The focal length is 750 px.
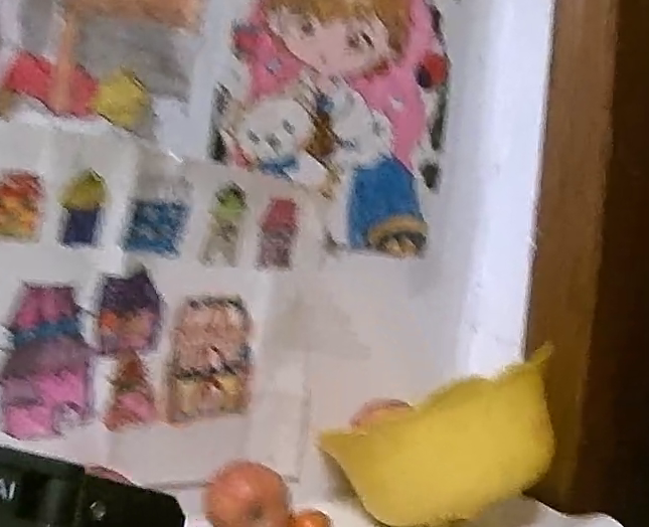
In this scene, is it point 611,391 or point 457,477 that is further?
point 611,391

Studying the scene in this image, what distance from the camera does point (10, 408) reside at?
50.6 cm

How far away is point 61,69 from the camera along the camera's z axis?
523 millimetres

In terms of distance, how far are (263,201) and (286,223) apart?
3.1cm

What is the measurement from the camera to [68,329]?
53.5 centimetres

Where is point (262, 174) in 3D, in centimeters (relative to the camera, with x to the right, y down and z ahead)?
(-5.3, -7.5, 63.1)

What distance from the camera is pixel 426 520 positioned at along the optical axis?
563 mm

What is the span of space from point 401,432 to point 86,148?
12.37 inches

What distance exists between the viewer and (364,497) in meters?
0.594

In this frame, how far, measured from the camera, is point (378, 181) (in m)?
0.714

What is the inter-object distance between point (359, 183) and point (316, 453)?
252mm

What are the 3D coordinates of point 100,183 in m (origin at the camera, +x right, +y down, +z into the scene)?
(-0.167, -0.062, 0.541)

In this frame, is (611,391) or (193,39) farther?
(611,391)

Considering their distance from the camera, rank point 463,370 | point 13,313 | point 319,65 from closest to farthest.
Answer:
point 13,313
point 319,65
point 463,370

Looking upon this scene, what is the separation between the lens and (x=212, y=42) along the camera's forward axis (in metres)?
0.598

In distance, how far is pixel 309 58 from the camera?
0.656m

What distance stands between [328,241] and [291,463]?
201mm

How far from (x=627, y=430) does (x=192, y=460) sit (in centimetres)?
46.8

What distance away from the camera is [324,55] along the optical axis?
0.667m

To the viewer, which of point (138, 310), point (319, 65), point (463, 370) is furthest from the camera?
point (463, 370)

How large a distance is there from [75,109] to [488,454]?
1.323 feet

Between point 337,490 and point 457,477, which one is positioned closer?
point 457,477

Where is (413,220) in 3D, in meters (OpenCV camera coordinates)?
(0.087, -0.043, 0.744)
